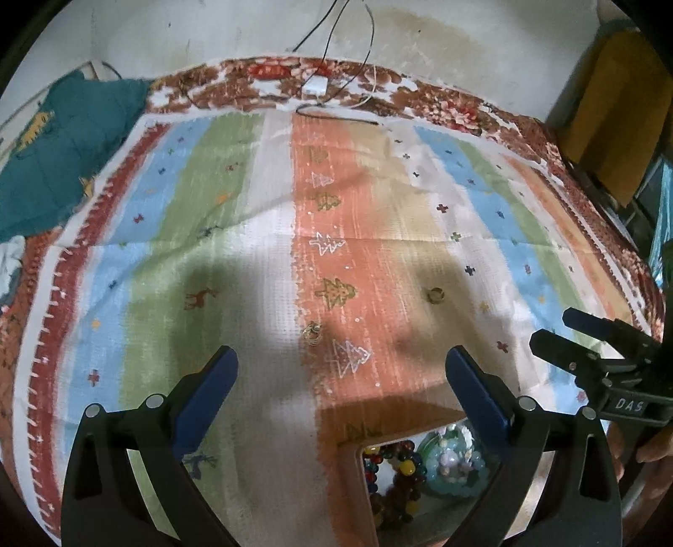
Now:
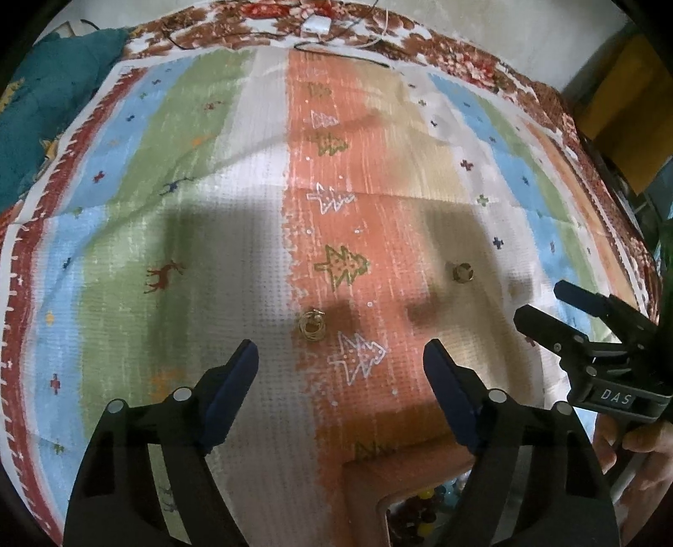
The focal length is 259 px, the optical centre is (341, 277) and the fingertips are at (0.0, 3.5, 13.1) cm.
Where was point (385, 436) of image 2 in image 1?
[372, 420]
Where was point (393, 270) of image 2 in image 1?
[376, 295]
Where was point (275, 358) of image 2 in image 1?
[285, 357]
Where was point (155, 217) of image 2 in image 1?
[194, 254]
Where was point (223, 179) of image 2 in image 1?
[246, 229]
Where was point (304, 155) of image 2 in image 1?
[306, 210]
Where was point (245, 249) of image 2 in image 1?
[264, 281]
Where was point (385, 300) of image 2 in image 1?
[369, 317]
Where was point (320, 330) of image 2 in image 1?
[319, 338]
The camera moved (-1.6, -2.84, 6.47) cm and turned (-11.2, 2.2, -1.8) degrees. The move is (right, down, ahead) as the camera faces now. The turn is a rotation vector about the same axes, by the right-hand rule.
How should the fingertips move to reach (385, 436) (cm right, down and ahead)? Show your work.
In image 1: (372, 420)
Lens distortion: too large to triangulate
Depth: about 15.6 cm
Right of the camera: about 3.1 cm
Down from the camera: about 11.2 cm
From the fingertips = (right, down, depth) - fingertips = (3.1, 11.2, 15.6) - (0.0, 3.5, 13.1) = (3.1, 7.7, 2.5) cm
Between the fingers? no
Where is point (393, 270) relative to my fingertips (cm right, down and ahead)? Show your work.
In image 1: (376, 295)
Lens distortion: small
Corrected for the turn = (376, 295) rotated by (11.2, -2.2, 1.8) degrees = (366, 245)
Disparity in x = 366 - 393 = -27 px
Pixels from centre = 366 - 341 = 25 px
Depth = (focal length * move right - pixels from centre * move ahead) / disparity = (259 * (-1.6) - 25 * 6.47) / (-27) = (-414.4 - 161.75) / (-27) = -576.15 / (-27) = 21.3 cm
Right of the camera = (x - centre x) * depth / focal length = (393 - 341) * 21.3 / 259 = 4.3 cm
Down from the camera = (y - centre y) * depth / focal length = (270 - 277) * 21.3 / 259 = -0.6 cm
From the fingertips = (right, down, depth) - fingertips = (4.3, -0.6, 21.3) - (0.0, 3.5, 13.1) = (4.3, -4.1, 8.2) cm
Between the fingers? no
